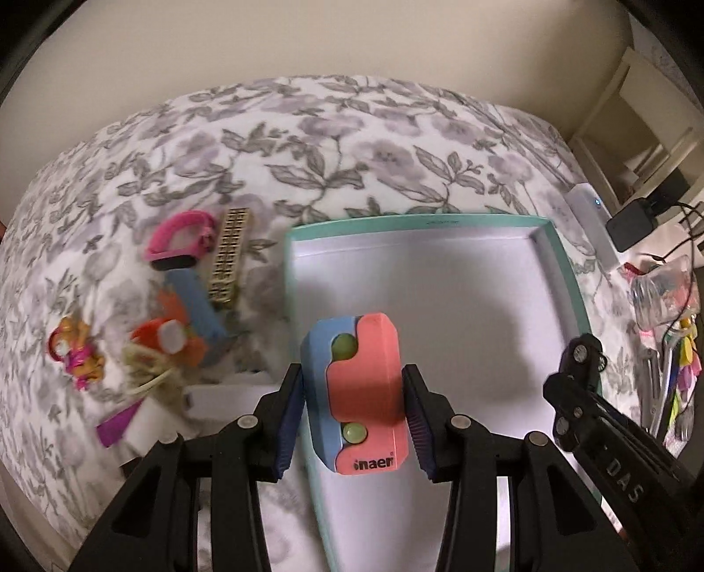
<question>Find the depth of the orange toy at (167,339). Use centimetres.</question>
<answer>13.4</answer>
<question>Could you work out the distance between the teal-rimmed white tray at (288,273) and point (225,114)? Use centimetres.</question>
<answer>27.4</answer>
<question>is point (367,224) closer than 30 centimetres to the camera</question>
<answer>Yes.</answer>
<question>Tell me whether the blue strip at (198,308) is closer to the camera than the pink watch at (180,242).</question>
<answer>Yes.</answer>
<question>What's the spatial distance between the blue strip at (198,308) and the orange toy at (167,339)? Use centimetres.</question>
<answer>2.8</answer>
